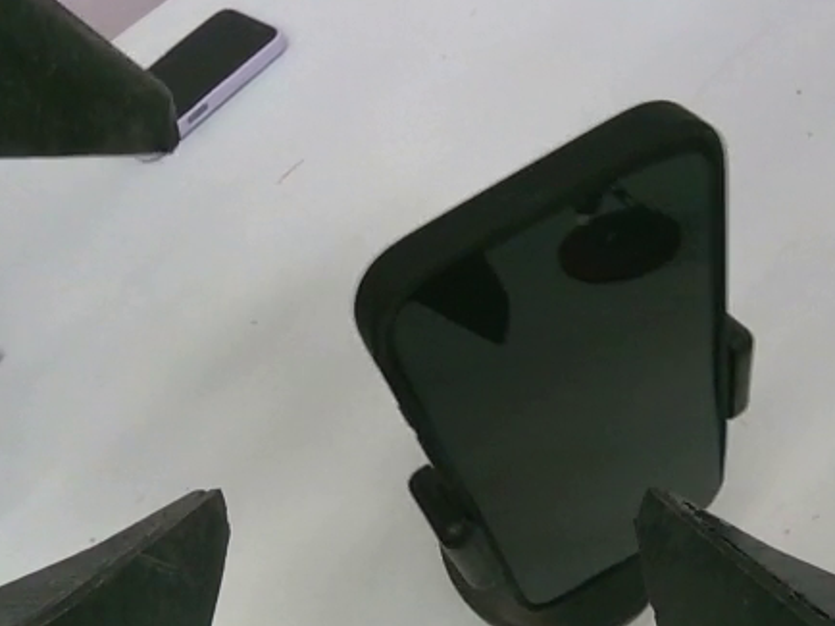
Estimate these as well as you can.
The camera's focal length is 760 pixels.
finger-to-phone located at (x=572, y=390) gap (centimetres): 6
